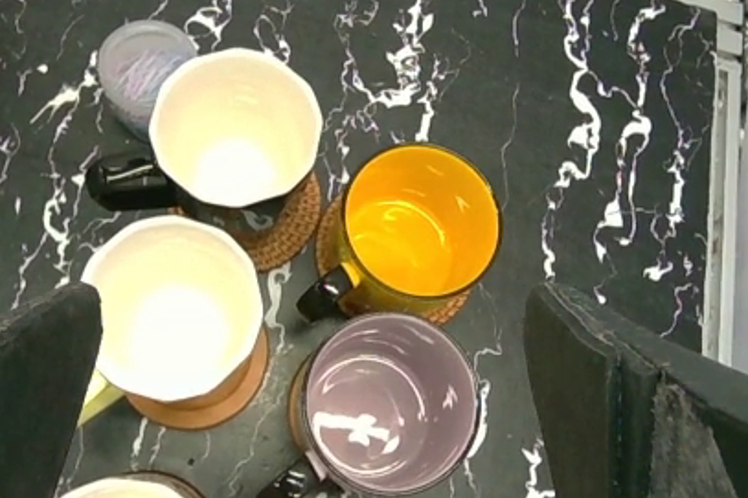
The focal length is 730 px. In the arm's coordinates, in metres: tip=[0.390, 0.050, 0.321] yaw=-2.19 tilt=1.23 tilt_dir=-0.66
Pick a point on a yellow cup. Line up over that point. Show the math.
Yellow cup: pixel (416, 234)
Going straight down, the gripper lands at: (265, 415)
Gap right in the image ≈ 0.092 m
Gap up in the image ≈ 0.112 m
Image right, in the arm's axes = (cos(yaw), sin(yaw)) = (cos(-2.19), sin(-2.19)) = (-0.580, -0.814)
Image up, in the arm's axes = (-sin(yaw), cos(yaw)) = (0.814, -0.580)
Move = gap right * image right + gap up * image up = 0.092 * (-0.580, -0.814) + 0.112 * (0.814, -0.580) = (0.038, -0.140) m
Goal = tip + move = (0.390, 0.050) + (0.038, -0.140) = (0.428, -0.090) m
Distance to move = sqrt(0.038^2 + (-0.140)^2) = 0.145 m
Already lined up (within 0.02 m)? 0.145 >= 0.02, so no
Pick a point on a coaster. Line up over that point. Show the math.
Coaster: pixel (212, 414)
Going straight down, the gripper lands at: (265, 415)
Gap right in the image ≈ -0.032 m
Gap up in the image ≈ 0.000 m
Image right, in the arm's axes = (cos(yaw), sin(yaw)) = (cos(-2.19), sin(-2.19)) = (-0.580, -0.814)
Image up, in the arm's axes = (-sin(yaw), cos(yaw)) = (0.814, -0.580)
Move = gap right * image right + gap up * image up = -0.032 * (-0.580, -0.814) + 0.000 * (0.814, -0.580) = (0.019, 0.026) m
Goal = tip + move = (0.390, 0.050) + (0.019, 0.026) = (0.409, 0.076) m
Distance to move = sqrt(0.019^2 + 0.026^2) = 0.032 m
Already lined up (within 0.02 m)? 0.032 >= 0.02, so no
